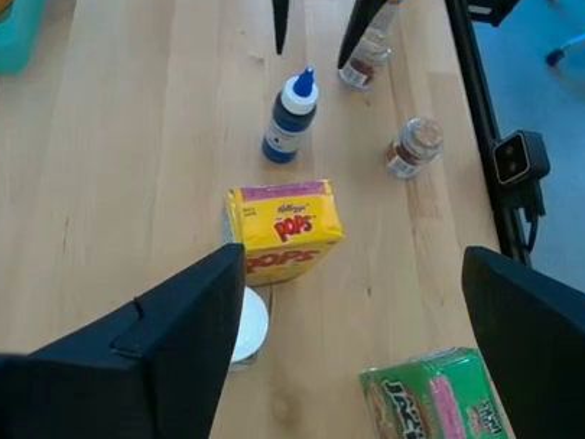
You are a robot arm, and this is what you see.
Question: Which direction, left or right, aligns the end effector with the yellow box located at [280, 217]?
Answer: Hmm, left.

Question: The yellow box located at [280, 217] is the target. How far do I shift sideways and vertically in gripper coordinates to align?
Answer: You'd move 2.8 centimeters left and 6.1 centimeters down.

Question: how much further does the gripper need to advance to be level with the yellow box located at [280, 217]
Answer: About 16.4 centimeters, forward only.

